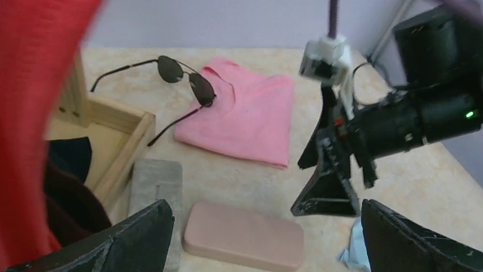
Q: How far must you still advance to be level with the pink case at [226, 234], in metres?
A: approximately 0.126 metres
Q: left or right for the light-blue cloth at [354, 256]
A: right
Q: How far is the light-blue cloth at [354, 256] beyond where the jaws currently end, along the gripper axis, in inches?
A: approximately 5.1 inches
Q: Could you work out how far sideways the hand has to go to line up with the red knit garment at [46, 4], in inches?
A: left 1.9 inches
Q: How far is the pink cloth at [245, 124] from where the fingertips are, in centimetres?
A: approximately 43.6 centimetres
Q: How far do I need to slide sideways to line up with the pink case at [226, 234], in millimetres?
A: left 53 millimetres
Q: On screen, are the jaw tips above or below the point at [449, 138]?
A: below
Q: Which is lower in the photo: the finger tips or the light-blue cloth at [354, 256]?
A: the light-blue cloth at [354, 256]
